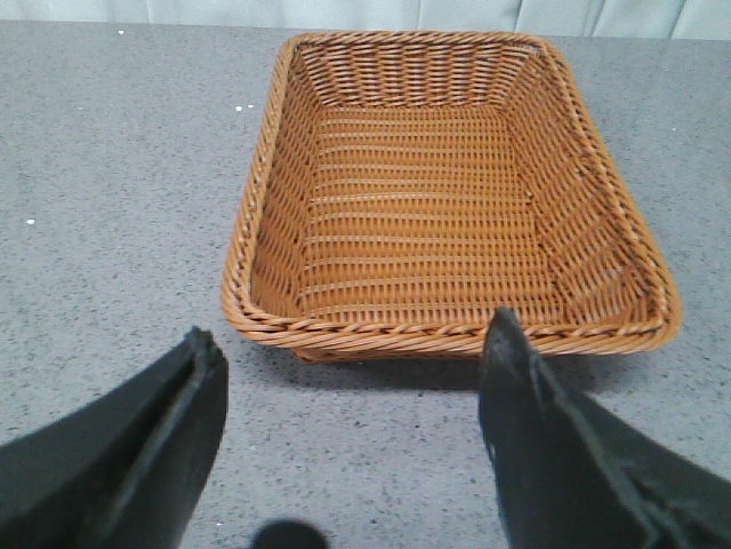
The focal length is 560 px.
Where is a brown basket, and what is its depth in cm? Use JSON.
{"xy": [435, 182], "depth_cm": 44.2}
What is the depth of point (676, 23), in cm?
66.8
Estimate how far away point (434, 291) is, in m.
0.363
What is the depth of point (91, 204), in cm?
43.9
